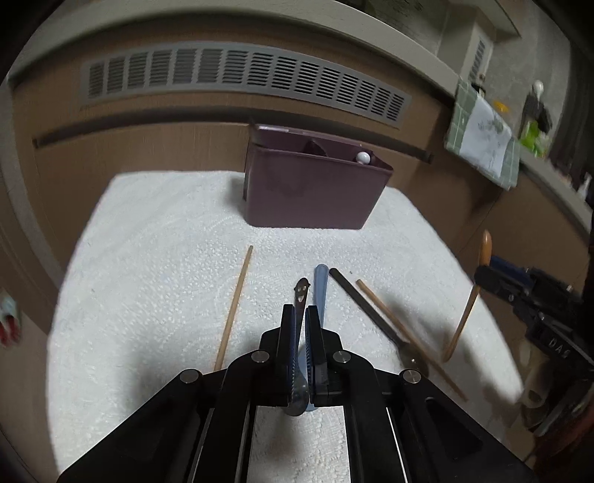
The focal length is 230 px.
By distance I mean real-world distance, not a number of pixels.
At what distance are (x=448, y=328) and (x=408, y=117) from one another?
403 mm

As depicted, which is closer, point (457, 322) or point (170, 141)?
point (457, 322)

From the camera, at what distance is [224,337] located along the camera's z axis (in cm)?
17.7

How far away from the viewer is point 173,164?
1.071 ft

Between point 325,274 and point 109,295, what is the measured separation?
0.232 metres

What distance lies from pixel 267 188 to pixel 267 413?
8.70 inches

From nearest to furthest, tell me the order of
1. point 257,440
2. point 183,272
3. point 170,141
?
point 257,440
point 183,272
point 170,141

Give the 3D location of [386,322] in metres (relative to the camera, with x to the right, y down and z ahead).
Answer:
(0.095, 0.077, 0.225)

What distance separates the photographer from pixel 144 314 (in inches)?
6.54

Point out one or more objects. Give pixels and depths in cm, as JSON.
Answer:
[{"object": "blue spoon", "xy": [320, 282], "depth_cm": 24.1}, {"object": "white cloth", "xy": [149, 260], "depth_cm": 20.6}, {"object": "metal spoon", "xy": [302, 292], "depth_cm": 22.6}, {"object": "black-handled spoon", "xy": [368, 308], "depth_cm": 23.3}, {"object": "caddy", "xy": [312, 197], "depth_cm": 27.2}, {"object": "chopstick", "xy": [234, 308], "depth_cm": 19.9}]

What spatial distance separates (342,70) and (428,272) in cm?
35.4

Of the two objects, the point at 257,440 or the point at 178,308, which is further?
the point at 178,308

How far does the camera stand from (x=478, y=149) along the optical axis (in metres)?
0.433

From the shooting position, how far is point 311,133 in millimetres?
294

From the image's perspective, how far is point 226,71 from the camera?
0.803ft

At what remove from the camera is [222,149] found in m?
0.339

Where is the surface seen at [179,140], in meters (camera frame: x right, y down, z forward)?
(-0.190, -0.178, 0.302)

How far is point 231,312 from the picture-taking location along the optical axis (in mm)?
196
